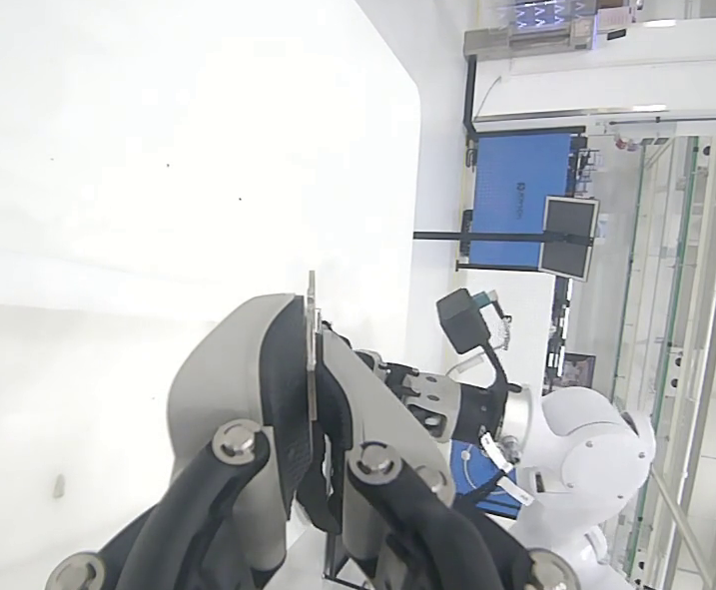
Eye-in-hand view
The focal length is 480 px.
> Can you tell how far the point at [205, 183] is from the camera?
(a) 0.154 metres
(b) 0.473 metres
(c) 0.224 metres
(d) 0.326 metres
d
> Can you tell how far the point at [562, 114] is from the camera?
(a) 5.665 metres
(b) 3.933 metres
b
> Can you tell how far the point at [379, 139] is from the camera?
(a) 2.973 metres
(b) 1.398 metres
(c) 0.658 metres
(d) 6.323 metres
c
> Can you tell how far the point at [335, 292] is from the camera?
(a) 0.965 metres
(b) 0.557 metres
b
